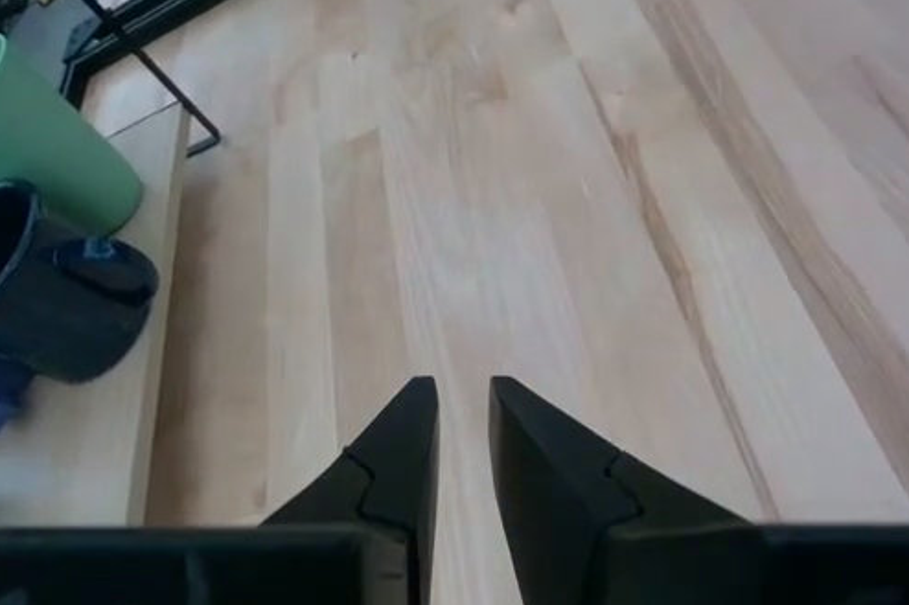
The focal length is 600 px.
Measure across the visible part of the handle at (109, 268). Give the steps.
True span ≈ 6.0 cm
Opposite edges: (63, 245), (155, 291)
Span in the image = √((155 − 63)² + (291 − 245)²) = 103 px
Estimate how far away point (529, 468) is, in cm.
7.9
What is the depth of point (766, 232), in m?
0.28
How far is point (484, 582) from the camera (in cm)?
26.1
